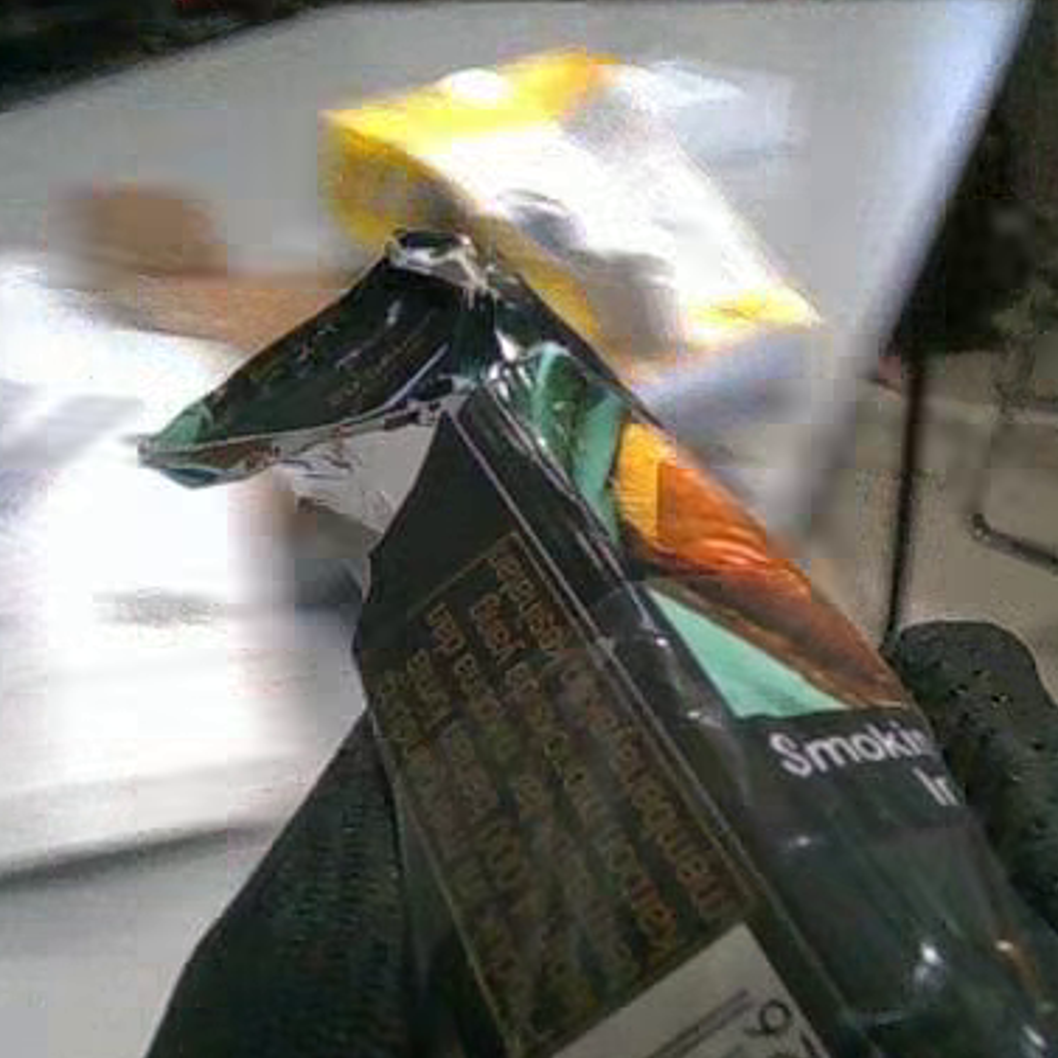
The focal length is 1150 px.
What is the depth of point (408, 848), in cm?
6.5
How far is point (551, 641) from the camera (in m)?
0.063
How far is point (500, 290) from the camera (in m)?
0.077
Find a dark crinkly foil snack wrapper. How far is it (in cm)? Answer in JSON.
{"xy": [759, 1008], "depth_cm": 5.5}
